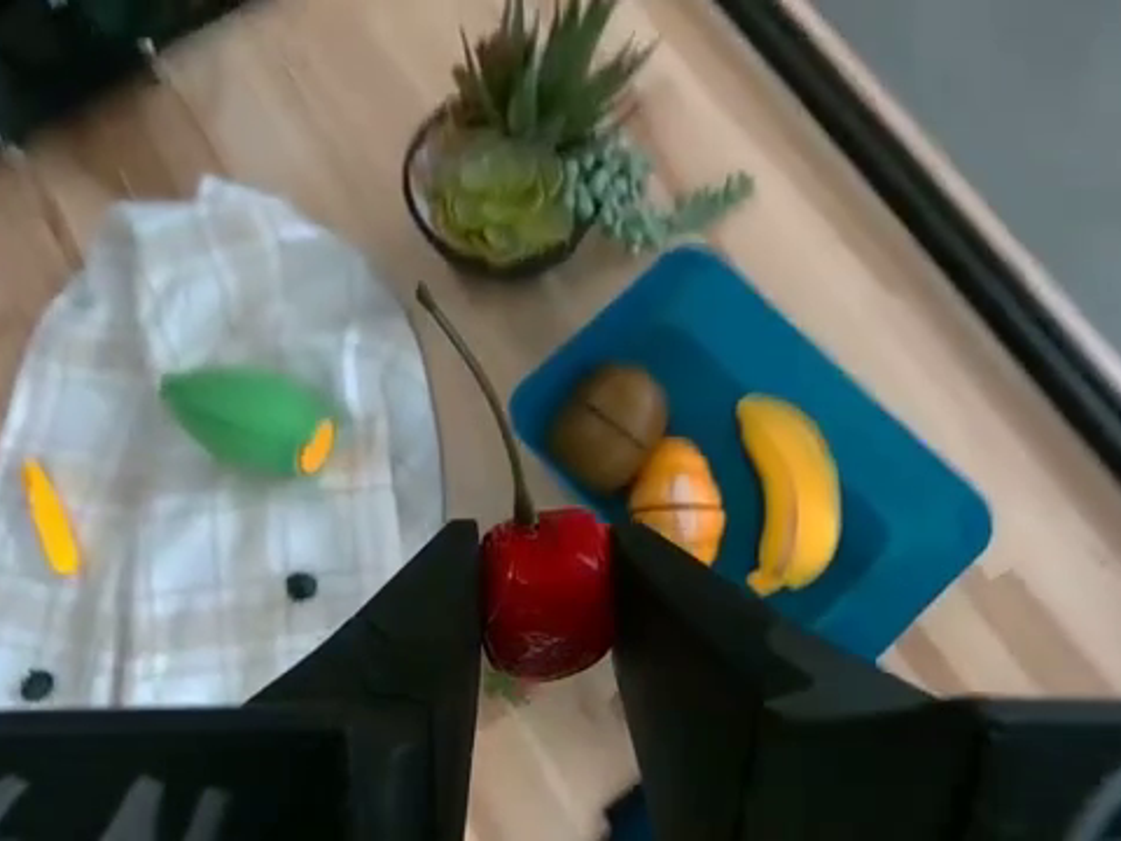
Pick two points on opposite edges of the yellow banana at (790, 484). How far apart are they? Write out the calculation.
Physical span ≈ 8.9 cm
Opposite edges: (784, 402), (798, 586)
Span in the image = √((798 − 784)² + (586 − 402)²) = 185 px
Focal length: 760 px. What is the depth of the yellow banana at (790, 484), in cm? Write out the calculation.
Distance from the camera = focal length × physical span ÷ span in the image = 760 × 8.9 ÷ 185 = 36.6 cm
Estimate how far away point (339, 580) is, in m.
0.367
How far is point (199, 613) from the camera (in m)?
0.376
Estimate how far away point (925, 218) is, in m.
0.406
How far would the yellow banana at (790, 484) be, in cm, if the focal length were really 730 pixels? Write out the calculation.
Distance from the camera = focal length × physical span ÷ span in the image = 730 × 8.9 ÷ 185 = 35.1 cm
